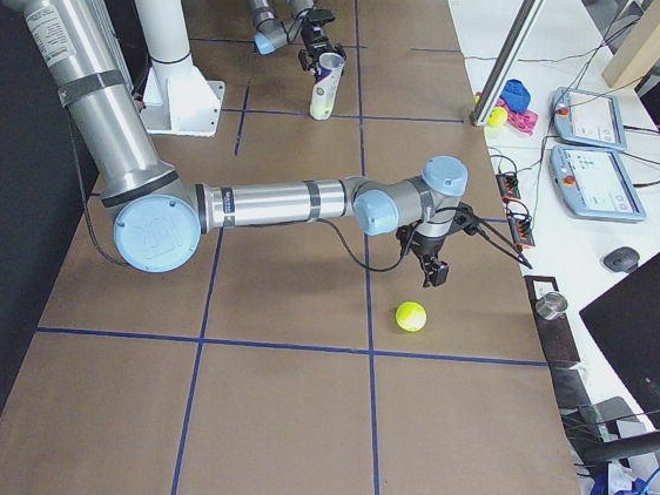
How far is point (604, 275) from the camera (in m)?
1.238
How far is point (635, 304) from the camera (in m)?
0.850
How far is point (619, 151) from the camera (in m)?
1.495
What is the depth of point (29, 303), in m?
1.163
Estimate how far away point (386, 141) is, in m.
1.404
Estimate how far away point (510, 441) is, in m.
0.900
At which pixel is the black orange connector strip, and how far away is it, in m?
(520, 226), 1.287 m
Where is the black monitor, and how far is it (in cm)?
(624, 321), 88.5 cm
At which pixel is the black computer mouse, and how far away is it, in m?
(620, 258), 1.240 m
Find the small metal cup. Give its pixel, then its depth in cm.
(551, 305), 108.7 cm
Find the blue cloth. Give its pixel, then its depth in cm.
(516, 95), 167.1 cm
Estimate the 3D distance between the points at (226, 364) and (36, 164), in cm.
70.9
